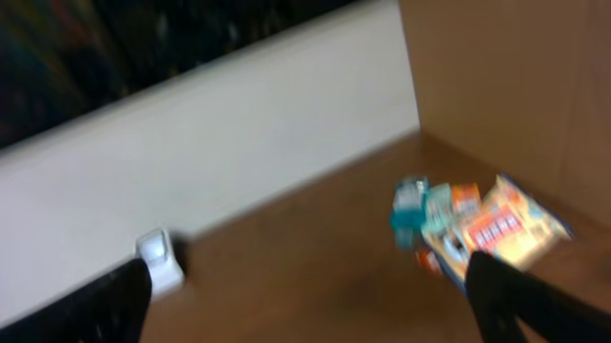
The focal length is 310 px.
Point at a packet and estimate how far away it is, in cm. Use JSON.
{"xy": [514, 230], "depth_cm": 51.7}
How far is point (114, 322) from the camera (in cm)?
7.7
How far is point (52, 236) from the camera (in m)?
0.724
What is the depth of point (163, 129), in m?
0.697
